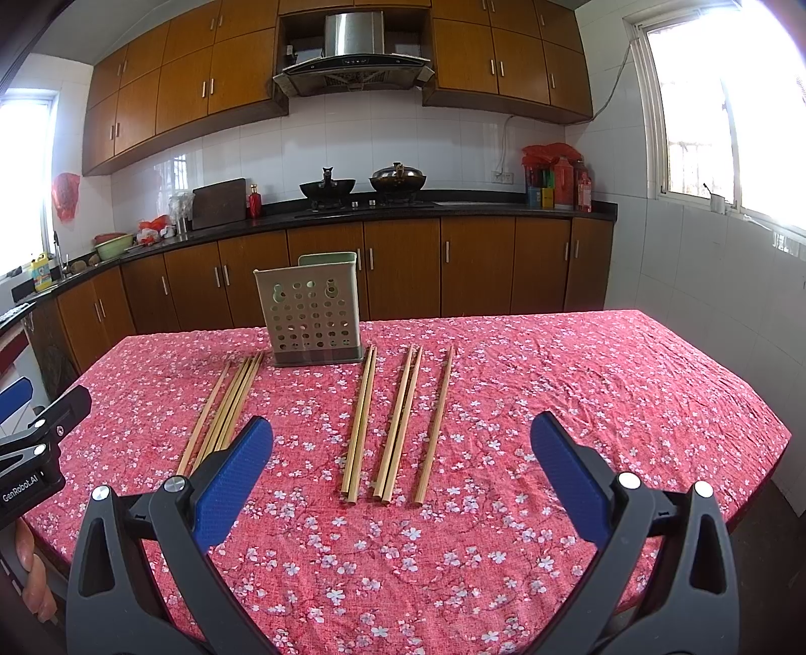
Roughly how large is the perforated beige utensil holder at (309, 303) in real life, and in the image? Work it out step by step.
Real size ≈ 15.5 cm
Edges: (304, 255), (312, 364)
Size in the image = sqrt((312 - 304)^2 + (364 - 255)^2) = 109 px
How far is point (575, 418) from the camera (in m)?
0.297
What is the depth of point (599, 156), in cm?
154.8
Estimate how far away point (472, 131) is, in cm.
178.9
